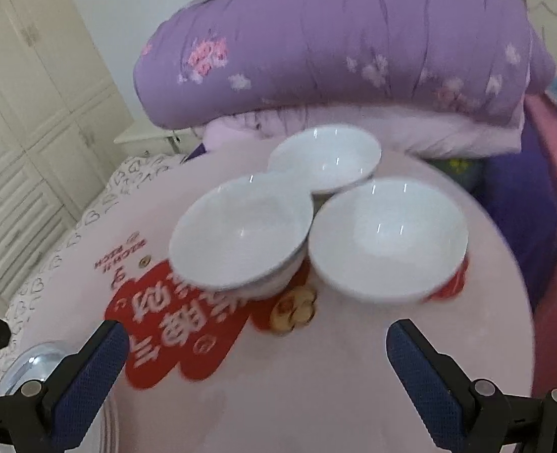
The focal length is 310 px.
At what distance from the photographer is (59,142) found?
1.523 m

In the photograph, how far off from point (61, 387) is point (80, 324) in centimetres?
32.3

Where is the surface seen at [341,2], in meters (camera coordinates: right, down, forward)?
(0.124, -0.409, 0.455)

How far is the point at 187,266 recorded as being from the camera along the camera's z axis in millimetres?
251

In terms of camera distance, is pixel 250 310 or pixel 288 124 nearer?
pixel 250 310

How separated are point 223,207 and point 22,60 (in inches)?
76.40

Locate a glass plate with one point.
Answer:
[30,367]

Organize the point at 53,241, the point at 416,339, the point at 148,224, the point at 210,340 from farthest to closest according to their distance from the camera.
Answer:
1. the point at 53,241
2. the point at 148,224
3. the point at 210,340
4. the point at 416,339

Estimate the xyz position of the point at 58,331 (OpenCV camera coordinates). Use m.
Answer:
(-0.284, 0.136, 0.314)

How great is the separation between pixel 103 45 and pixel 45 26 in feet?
1.465

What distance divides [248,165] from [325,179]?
5.85 inches

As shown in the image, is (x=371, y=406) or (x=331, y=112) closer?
(x=371, y=406)

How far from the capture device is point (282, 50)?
1.738 feet

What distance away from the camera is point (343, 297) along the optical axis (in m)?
0.259

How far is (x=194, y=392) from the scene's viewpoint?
227 mm

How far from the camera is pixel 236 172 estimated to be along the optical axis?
1.481 ft

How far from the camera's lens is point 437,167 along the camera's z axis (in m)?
0.702

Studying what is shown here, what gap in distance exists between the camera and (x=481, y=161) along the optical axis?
0.580 metres
